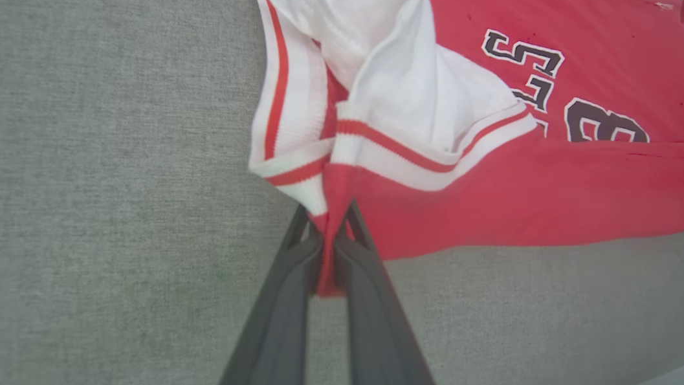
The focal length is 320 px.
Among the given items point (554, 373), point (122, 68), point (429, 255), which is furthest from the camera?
point (554, 373)

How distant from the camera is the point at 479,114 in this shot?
17.4 centimetres

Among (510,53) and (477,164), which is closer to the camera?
(477,164)

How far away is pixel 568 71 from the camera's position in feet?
0.760

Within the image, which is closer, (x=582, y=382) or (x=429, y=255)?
(x=429, y=255)

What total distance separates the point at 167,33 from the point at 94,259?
4.52 inches

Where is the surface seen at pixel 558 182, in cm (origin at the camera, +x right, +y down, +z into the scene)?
(14.3, -0.7, 20.9)

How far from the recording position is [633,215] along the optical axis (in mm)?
229

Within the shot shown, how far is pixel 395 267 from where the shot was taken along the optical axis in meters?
0.178

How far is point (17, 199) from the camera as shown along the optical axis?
130mm

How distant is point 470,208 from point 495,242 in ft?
0.109

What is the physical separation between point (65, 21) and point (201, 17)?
0.212 feet

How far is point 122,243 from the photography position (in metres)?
0.140

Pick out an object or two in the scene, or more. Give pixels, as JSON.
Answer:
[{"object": "white sleeve", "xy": [393, 84]}]

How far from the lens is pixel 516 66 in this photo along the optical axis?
0.216 metres

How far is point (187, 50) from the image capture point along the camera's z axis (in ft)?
0.520

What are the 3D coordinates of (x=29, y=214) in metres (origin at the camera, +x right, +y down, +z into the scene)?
(-0.135, 0.010, 0.131)

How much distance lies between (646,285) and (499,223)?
0.518 ft
